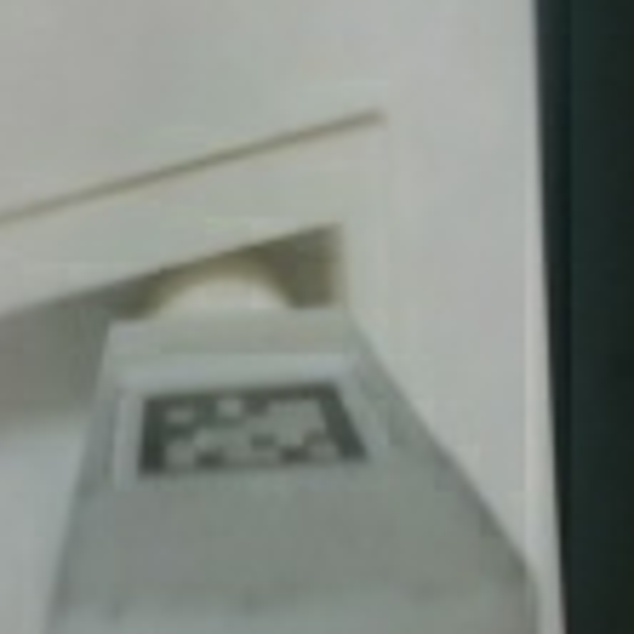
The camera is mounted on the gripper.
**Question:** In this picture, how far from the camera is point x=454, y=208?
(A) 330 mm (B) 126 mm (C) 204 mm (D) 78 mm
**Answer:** (B)

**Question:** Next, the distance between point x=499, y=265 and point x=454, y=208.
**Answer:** 8 mm

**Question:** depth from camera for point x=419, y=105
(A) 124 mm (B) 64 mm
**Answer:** (A)

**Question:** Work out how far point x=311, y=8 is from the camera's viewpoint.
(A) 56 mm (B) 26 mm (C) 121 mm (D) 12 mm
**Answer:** (C)

